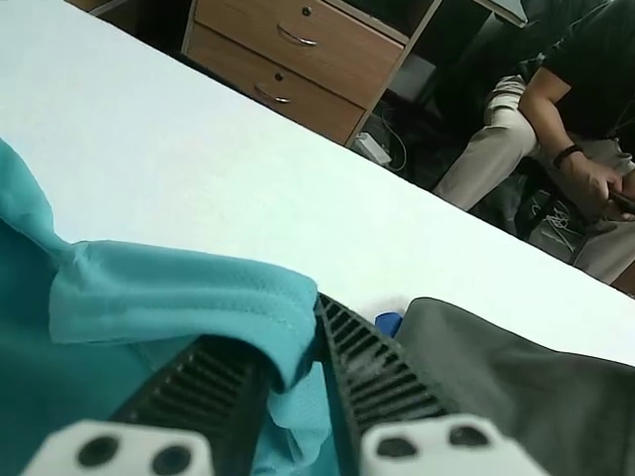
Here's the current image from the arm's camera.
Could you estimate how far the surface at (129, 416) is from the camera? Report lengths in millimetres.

82

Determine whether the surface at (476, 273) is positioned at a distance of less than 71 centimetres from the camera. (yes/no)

Yes.

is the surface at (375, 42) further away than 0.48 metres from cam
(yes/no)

Yes.

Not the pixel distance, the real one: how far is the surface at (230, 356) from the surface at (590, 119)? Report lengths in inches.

54.5

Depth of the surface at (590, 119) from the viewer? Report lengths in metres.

1.220

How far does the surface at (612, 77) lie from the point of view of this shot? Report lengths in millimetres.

1114

